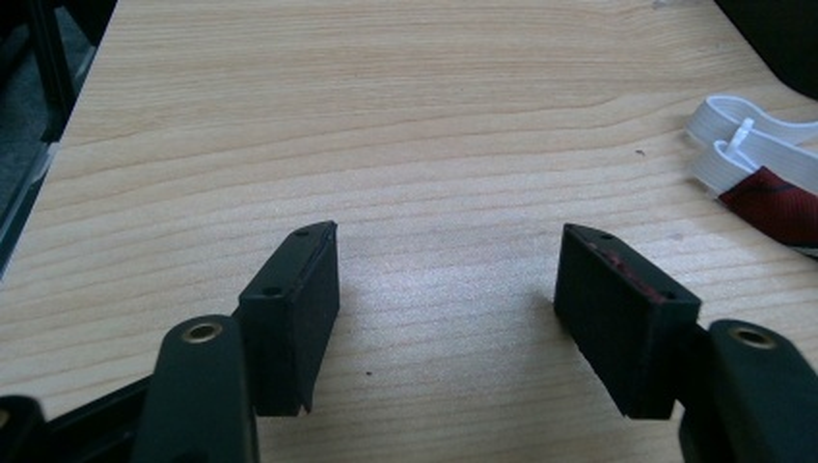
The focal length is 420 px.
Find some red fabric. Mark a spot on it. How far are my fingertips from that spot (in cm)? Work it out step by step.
Where the fingertips would meet: at (444, 259), depth: about 11.4 cm
Red fabric: at (764, 199), depth: about 11.4 cm
Ahead = object depth - fingertip depth = 11.4 - 11.4 = 0.0 cm
Right of the fingertips: about 8.8 cm
Down from the fingertips: about -1.6 cm
Total distance = sqrt(ahead^2 + right^2 + down^2) = sqrt(0.0^2 + 8.8^2 + (-1.6)^2) = 8.9 cm
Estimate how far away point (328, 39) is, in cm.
16.1
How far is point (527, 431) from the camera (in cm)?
9.3
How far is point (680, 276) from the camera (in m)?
0.11
